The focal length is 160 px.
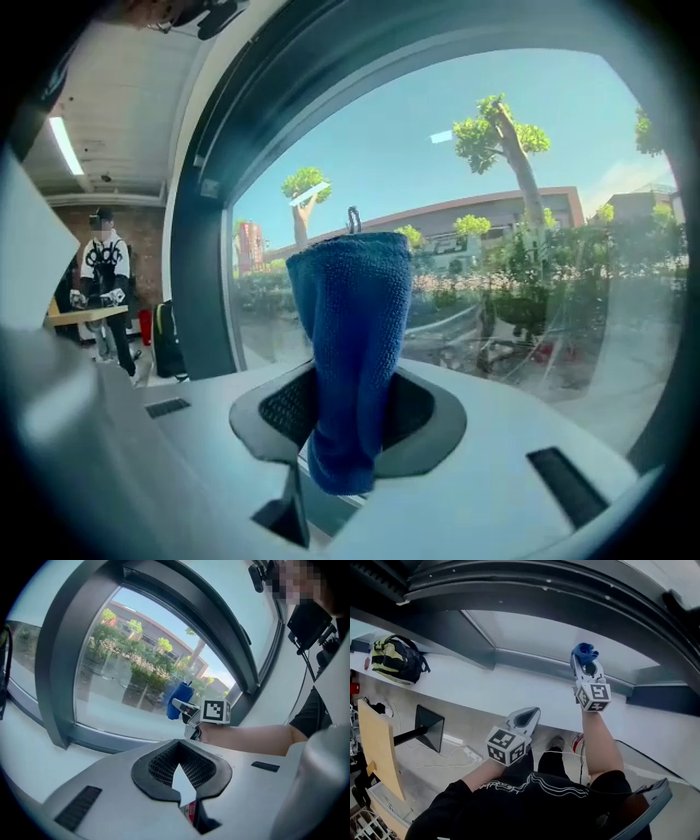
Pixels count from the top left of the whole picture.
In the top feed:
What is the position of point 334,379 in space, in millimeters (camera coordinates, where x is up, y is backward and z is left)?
(-49, -72, 8)

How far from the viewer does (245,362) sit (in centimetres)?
34.2

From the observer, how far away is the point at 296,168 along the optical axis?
21.1 cm

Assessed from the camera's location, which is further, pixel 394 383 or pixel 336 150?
pixel 336 150

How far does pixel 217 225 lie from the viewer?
0.329m

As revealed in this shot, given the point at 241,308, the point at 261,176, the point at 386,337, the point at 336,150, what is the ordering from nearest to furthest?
the point at 386,337
the point at 336,150
the point at 261,176
the point at 241,308

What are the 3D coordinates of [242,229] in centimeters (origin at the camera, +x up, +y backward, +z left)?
(10.3, -30.8, 22.9)

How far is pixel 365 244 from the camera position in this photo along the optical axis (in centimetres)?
7.7

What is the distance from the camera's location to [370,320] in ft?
0.235

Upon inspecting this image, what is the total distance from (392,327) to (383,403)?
0.042 m

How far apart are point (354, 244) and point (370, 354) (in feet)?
0.169

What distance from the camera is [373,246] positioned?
0.076 meters

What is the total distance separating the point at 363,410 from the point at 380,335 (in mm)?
43

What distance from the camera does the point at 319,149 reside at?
18.3 centimetres

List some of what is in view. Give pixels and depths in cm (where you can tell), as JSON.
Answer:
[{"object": "cloth", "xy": [353, 328], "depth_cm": 7.2}, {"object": "person", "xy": [103, 272]}, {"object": "glass", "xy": [514, 218]}]

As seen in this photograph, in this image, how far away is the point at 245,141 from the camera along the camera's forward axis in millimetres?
187

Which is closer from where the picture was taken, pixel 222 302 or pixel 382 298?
pixel 382 298
